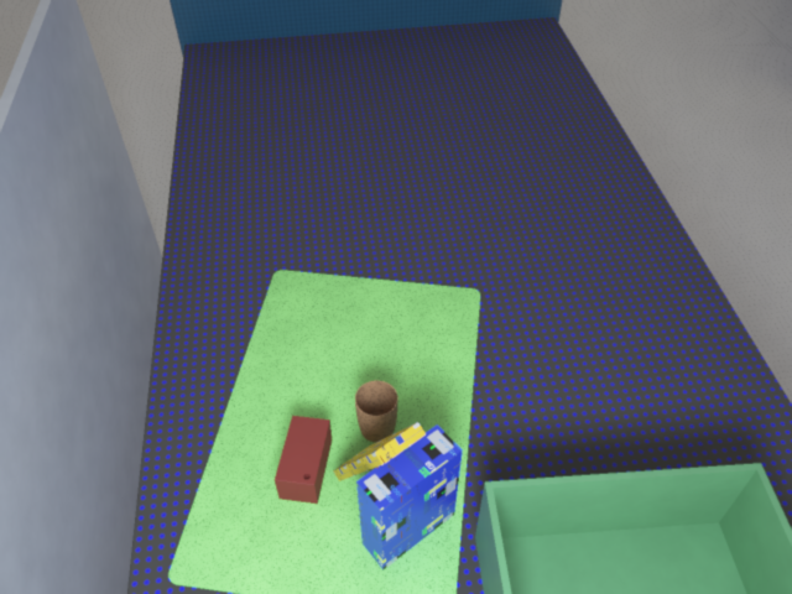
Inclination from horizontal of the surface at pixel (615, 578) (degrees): 0
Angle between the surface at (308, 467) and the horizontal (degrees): 0
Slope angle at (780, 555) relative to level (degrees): 90
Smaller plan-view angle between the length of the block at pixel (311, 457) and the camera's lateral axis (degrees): 82
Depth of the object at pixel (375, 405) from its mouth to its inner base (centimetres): 6.4
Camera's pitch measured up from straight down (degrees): 43
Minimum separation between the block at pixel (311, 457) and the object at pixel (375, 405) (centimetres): 3.4
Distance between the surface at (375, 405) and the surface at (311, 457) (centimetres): 12.5
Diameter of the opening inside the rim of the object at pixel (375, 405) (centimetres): 5.2
